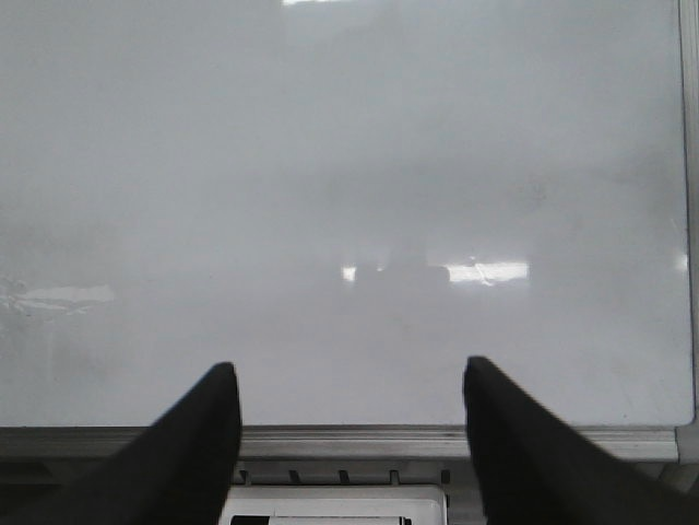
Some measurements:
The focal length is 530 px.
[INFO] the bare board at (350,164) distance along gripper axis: 20.6 cm
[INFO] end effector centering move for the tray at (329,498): Left by 1.7 cm, down by 27.1 cm
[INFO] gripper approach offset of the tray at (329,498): 24.1 cm
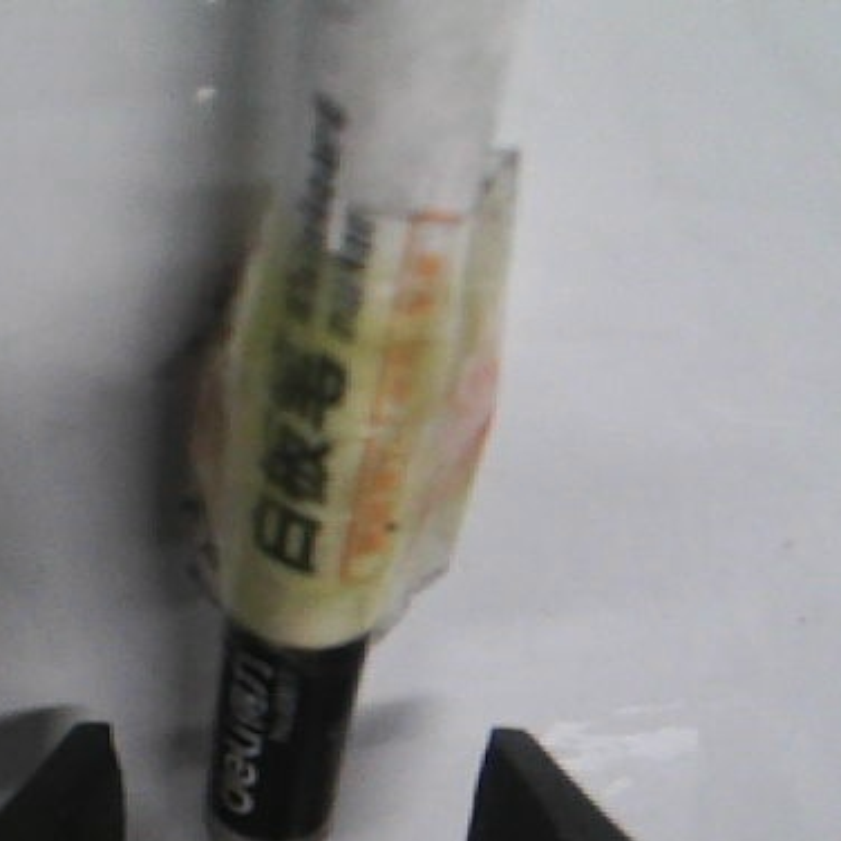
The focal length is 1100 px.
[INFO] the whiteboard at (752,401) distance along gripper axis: 1.9 cm
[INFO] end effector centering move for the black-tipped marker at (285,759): Left by 0.2 cm, up by 0.7 cm
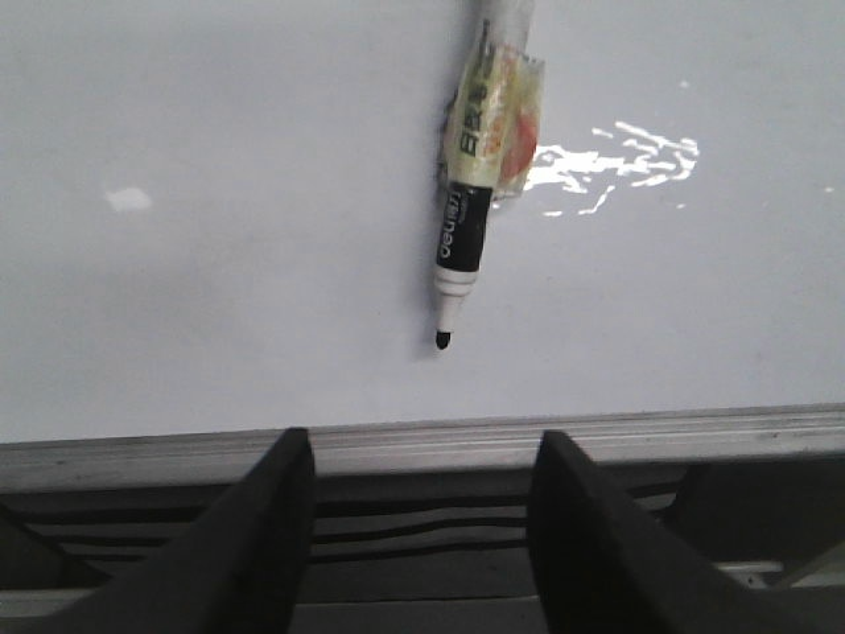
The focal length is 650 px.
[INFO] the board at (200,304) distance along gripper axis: 11.7 cm
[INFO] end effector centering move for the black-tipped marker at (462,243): Right by 1.4 cm, up by 1.4 cm
